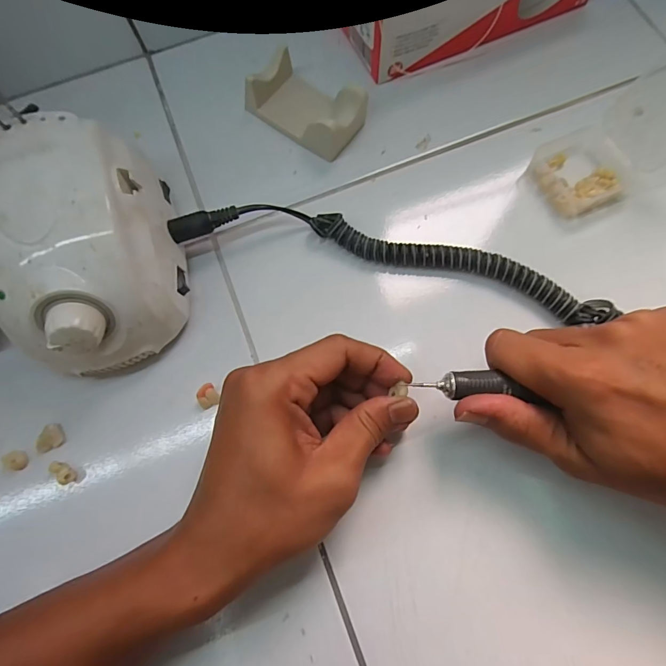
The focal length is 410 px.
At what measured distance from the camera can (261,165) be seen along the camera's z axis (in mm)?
324

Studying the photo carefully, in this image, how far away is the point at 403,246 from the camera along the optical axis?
28.0 centimetres

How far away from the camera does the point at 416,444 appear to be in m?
0.253

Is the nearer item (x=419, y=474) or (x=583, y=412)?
(x=583, y=412)

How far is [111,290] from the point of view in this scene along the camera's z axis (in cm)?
22.7

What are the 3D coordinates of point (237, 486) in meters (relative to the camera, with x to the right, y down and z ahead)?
(-0.043, 0.070, 0.185)

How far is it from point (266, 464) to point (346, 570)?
10.4 cm

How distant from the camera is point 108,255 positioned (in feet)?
0.737

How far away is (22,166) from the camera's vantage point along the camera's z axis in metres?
0.225

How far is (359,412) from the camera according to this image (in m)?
0.221

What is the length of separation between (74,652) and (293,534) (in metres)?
0.101

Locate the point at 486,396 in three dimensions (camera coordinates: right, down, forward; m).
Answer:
(0.081, 0.033, 0.216)

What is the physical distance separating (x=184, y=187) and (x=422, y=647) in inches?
13.40

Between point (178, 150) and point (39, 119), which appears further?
point (178, 150)

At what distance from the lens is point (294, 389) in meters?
0.197

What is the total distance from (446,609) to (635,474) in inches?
4.91

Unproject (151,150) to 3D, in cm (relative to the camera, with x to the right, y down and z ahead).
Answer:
(-14.4, -14.5, 32.5)

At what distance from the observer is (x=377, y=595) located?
23.1 centimetres

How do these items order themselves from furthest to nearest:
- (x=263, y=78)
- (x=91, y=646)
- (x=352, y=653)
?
(x=263, y=78) → (x=352, y=653) → (x=91, y=646)

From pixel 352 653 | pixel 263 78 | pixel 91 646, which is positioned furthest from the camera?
pixel 263 78

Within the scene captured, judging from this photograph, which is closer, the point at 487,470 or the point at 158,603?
the point at 158,603

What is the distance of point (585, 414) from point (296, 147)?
271 millimetres

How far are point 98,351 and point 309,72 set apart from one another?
0.282 metres
